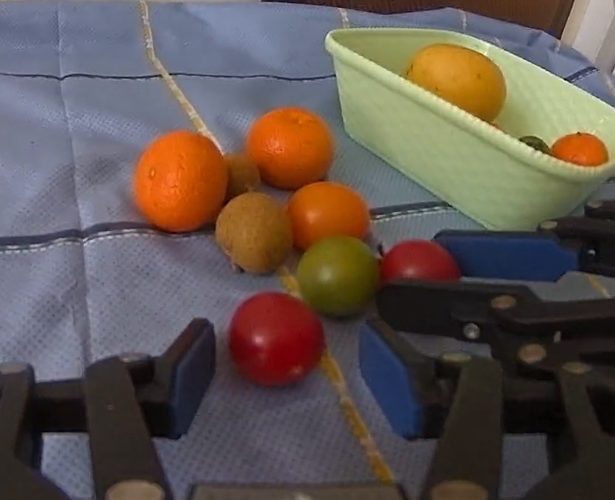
Prompt: Let me know how far beyond pixel (258,362) the green tomato at (337,273) sits along the viewing direction.
1: 14.2 centimeters
2: 3.3 centimeters
3: 1.6 centimeters
4: 6.8 centimeters
Response: 2

Prompt: How far does pixel (574,318) lie from the point of view of this shot?
1: 8.5 centimeters
2: 3.4 centimeters
3: 5.4 centimeters
4: 13.4 centimeters
Response: 4

Prompt: please estimate depth for pixel (229,73)
1: 36.7 centimeters
2: 17.1 centimeters
Response: 1

Prompt: In this picture, how far from the camera is pixel (468,304)?
1: 25.2 centimeters
2: 10.8 centimeters
3: 16.5 centimeters
Response: 3

Prompt: How far is pixel (542,257) from me, looking through this camera?
1: 18.6 centimeters
2: 34.0 centimeters
Response: 1

Prompt: Depth of pixel (542,309) from the viewer?
1: 57.5 centimeters
2: 28.7 centimeters
3: 14.4 centimeters
Response: 3

